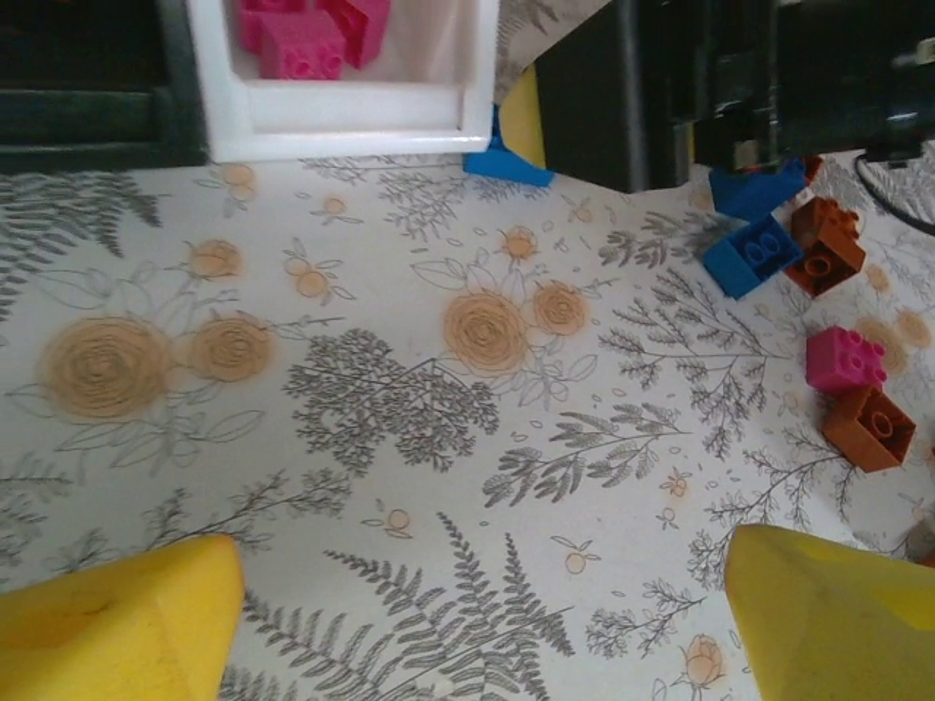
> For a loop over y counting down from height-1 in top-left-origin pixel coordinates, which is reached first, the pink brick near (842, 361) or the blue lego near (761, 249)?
the pink brick
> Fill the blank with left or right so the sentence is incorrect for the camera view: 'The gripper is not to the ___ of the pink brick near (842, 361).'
left
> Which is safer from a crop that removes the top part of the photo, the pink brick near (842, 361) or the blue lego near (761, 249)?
the pink brick
